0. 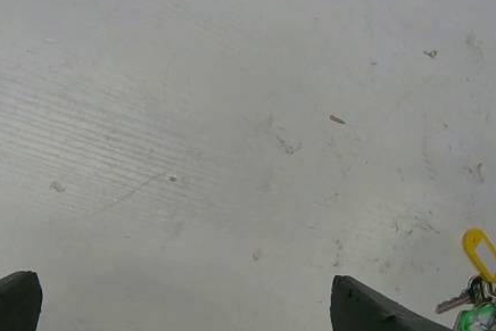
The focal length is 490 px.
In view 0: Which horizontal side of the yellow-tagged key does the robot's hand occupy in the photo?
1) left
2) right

1

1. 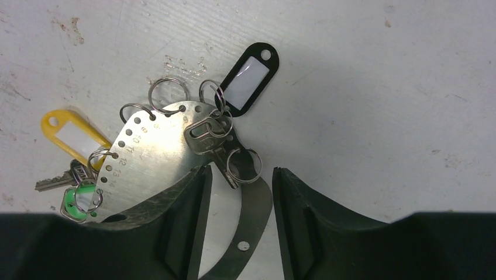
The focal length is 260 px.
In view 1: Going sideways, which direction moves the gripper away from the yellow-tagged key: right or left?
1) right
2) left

1

